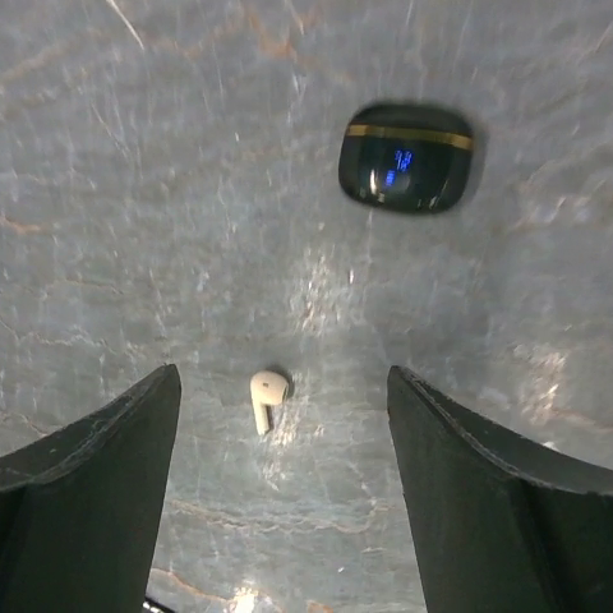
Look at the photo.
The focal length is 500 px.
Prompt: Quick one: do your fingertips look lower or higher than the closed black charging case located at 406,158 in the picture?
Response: lower

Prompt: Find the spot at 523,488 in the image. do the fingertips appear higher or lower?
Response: higher

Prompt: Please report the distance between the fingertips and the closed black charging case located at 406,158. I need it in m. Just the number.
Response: 0.104

